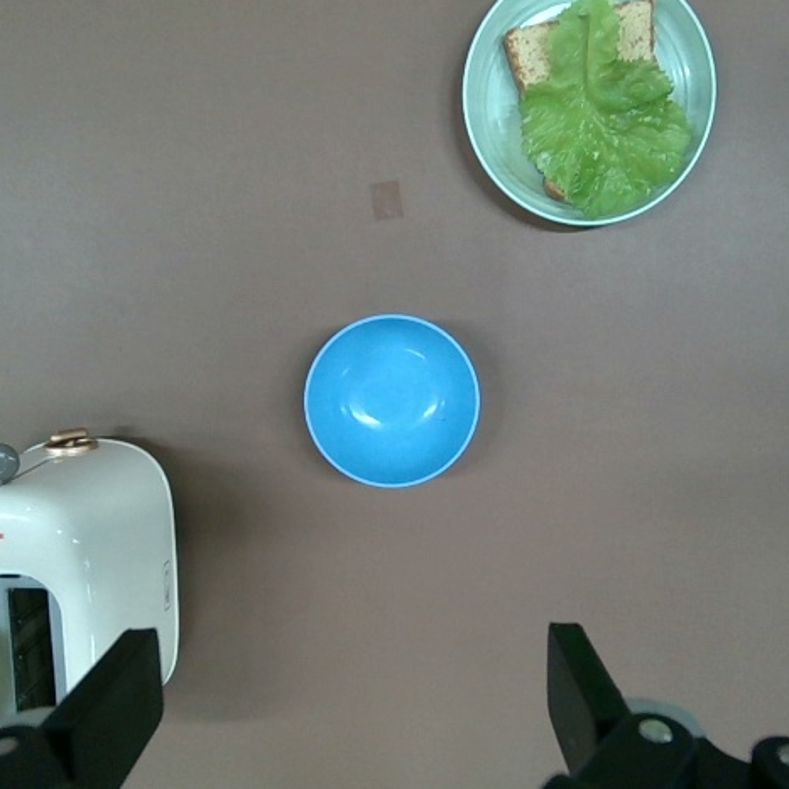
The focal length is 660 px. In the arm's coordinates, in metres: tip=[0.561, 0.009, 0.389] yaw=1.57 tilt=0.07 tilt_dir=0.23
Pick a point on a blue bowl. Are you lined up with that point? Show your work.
Blue bowl: at (391, 401)
Spot straight below the gripper: (379, 393)
Error right in the image ≈ 0.010 m
Error up in the image ≈ -0.007 m
Image right, in the arm's axes = (cos(yaw), sin(yaw)) = (cos(1.57), sin(1.57)) = (0.001, 1.000)
Image up, in the arm's axes = (-sin(yaw), cos(yaw)) = (-1.000, 0.001)
Move = error right * image right + error up * image up = 0.010 * (0.001, 1.000) + (-0.007) * (-1.000, 0.001) = (0.007, 0.010) m
Goal = tip + move = (0.561, 0.009) + (0.007, 0.010) = (0.568, 0.019) m
Distance to move = sqrt(0.007^2 + 0.010^2) = 0.012 m
Lined up (within 0.02 m)? 0.012 < 0.02, so yes
